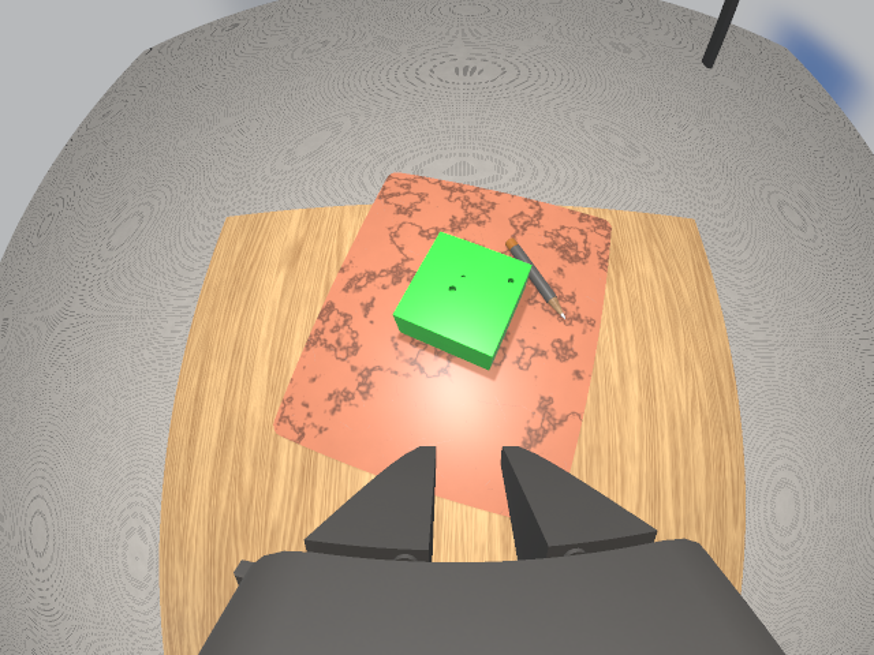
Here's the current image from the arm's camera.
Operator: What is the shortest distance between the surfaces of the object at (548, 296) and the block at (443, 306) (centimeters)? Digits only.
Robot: 0.9
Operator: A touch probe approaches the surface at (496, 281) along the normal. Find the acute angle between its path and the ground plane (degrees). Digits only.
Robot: 90
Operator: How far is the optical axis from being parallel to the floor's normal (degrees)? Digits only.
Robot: 23
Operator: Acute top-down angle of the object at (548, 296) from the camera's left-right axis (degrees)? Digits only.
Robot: 62
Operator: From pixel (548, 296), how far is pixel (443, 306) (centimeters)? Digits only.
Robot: 15.2
